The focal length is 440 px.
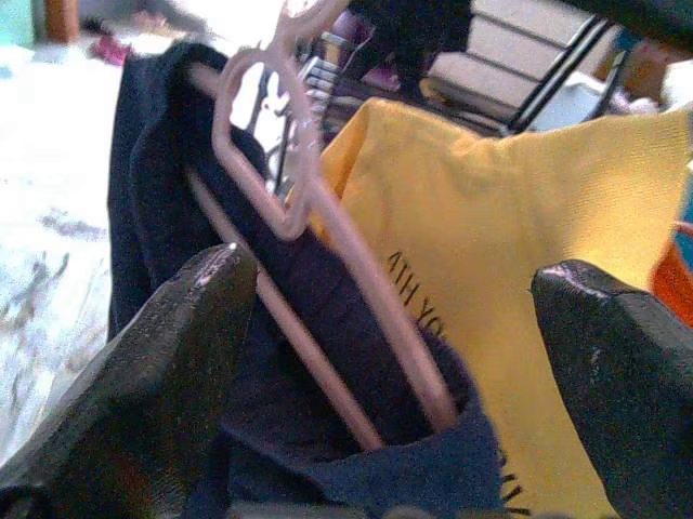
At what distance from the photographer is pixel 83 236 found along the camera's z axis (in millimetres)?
1126

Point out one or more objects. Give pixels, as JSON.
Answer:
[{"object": "pink hanger", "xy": [364, 266]}]

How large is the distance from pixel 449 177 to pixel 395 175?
0.143 ft

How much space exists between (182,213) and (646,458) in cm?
22.3

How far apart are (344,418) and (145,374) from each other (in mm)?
161

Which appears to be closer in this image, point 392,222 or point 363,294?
point 363,294

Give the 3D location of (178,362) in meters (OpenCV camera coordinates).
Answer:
(-0.024, 0.015, 0.065)

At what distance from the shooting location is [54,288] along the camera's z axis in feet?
3.244

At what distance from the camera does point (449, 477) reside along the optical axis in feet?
0.482

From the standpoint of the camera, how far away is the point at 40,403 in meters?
0.811

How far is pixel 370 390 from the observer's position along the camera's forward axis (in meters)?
0.206

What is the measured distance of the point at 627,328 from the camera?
7.0cm

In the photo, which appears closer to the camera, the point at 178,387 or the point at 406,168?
the point at 178,387

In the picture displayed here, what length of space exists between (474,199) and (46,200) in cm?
129.1

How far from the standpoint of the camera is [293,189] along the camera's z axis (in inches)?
7.68

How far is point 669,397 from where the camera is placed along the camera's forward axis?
6.3 centimetres

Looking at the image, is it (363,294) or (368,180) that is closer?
(363,294)

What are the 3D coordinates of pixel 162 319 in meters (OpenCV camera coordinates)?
(-0.028, 0.010, 0.069)
